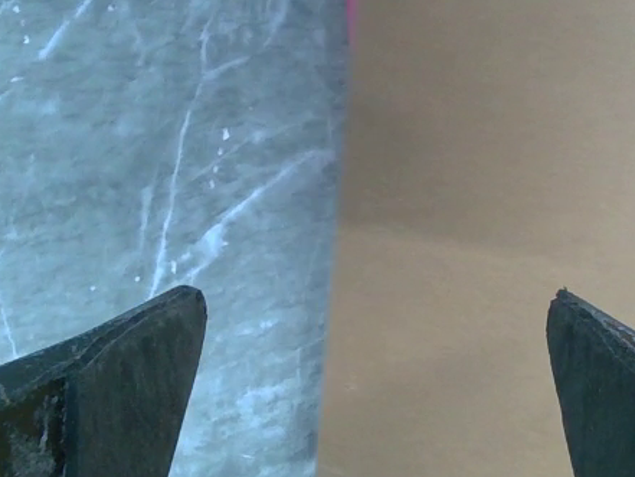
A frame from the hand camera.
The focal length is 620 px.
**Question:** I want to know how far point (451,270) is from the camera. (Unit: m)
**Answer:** Depth: 0.242 metres.

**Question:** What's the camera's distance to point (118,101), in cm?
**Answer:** 35.5 centimetres.

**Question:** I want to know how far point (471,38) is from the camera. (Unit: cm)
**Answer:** The camera is 20.6 centimetres from point (471,38).

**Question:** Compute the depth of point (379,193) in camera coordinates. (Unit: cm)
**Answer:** Depth: 24.0 centimetres.

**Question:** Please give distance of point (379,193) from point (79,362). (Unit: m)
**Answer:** Somewhere around 0.157 metres.

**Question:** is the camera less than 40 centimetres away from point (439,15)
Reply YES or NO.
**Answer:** YES

